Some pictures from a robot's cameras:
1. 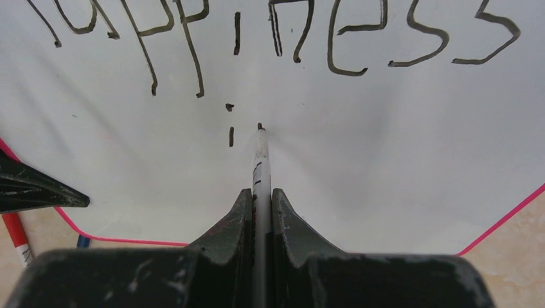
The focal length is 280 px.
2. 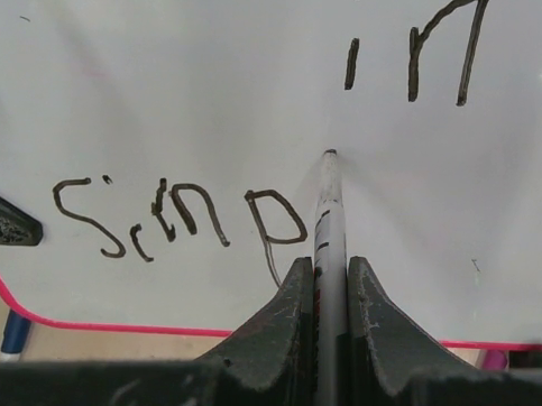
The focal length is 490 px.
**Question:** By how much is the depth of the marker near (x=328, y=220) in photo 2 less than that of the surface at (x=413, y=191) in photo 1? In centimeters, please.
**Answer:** 7.2 cm

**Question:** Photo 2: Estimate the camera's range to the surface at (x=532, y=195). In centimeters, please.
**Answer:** approx. 18.0 cm

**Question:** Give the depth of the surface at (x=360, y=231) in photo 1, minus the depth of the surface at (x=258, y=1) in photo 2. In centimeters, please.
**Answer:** 12.8 cm

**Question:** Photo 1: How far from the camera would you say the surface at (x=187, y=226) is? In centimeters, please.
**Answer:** approx. 27.6 cm

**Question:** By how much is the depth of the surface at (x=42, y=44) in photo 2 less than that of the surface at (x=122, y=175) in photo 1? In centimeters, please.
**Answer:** 5.7 cm

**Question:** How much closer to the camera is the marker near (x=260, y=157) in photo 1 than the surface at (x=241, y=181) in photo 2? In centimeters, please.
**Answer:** 3.2 cm

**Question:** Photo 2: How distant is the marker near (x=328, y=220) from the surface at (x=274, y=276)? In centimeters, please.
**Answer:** approx. 8.4 cm

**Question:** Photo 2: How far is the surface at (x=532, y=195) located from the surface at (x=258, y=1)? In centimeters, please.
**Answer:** approx. 12.6 cm

